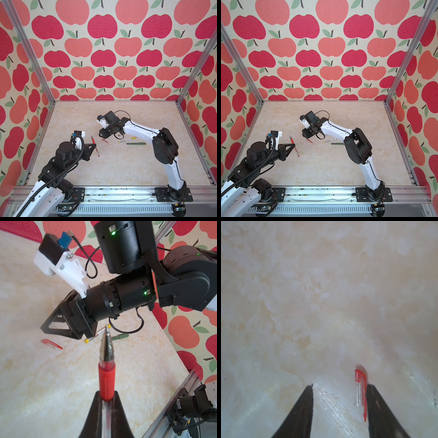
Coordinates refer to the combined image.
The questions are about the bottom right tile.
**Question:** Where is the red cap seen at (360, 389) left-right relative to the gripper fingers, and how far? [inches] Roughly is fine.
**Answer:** right: 1 in

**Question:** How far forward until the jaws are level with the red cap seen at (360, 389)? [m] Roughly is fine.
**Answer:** approx. 0.05 m

